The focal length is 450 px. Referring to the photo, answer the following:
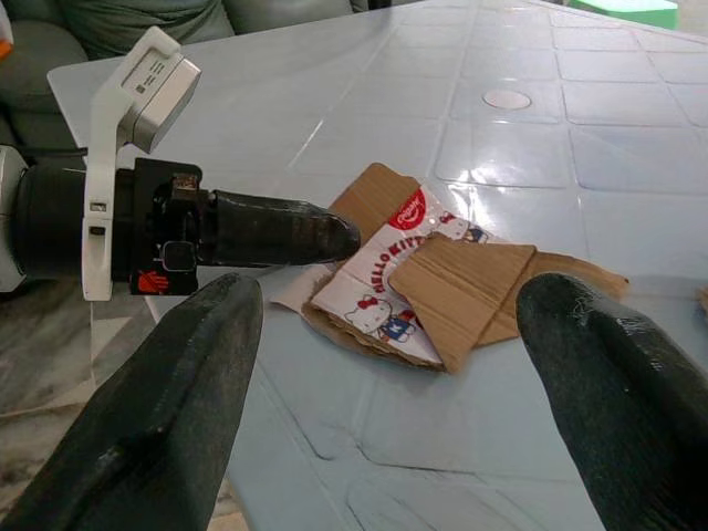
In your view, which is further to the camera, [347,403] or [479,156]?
[479,156]

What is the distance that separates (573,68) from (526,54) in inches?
2.62

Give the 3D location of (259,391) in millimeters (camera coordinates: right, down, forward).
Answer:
(-42, 59, 202)

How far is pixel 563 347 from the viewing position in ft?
0.270

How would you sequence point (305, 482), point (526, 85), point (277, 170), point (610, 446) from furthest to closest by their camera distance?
1. point (526, 85)
2. point (277, 170)
3. point (305, 482)
4. point (610, 446)

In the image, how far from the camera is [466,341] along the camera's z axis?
0.689ft

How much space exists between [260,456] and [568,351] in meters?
0.139

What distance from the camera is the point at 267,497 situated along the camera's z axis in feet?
0.552

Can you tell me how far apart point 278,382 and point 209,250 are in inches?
2.65

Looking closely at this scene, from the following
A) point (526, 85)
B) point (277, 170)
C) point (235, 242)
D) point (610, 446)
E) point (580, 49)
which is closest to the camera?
point (610, 446)

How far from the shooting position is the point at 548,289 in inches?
3.62

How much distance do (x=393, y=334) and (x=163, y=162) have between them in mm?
131

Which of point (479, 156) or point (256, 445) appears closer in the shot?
point (256, 445)

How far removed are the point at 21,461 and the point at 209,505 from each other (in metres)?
1.110

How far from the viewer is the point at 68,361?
42.40 inches

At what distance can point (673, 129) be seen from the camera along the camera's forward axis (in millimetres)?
397

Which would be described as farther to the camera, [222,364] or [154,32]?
[154,32]

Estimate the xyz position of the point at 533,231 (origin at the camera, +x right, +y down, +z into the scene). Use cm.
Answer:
(11.6, -1.9, 28.8)

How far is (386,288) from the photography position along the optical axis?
0.244 m

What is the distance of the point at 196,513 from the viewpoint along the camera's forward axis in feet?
0.225

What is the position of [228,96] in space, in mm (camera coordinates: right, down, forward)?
(-129, -170, 464)

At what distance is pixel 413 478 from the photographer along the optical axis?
0.562 feet

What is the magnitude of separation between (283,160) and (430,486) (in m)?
0.267
